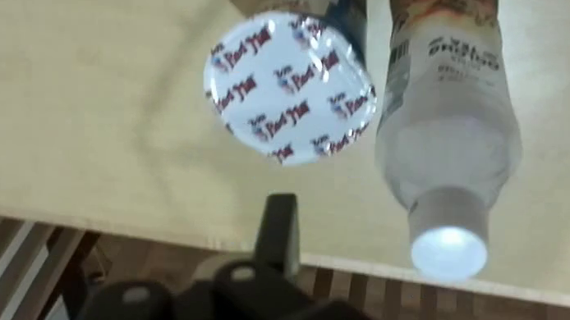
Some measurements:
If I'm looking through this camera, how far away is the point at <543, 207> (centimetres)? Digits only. 46.2
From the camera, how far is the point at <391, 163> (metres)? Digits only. 0.258
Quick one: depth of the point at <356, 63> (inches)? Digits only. 12.7
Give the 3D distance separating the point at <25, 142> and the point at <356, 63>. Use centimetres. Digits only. 32.4
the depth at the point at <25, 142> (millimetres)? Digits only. 523
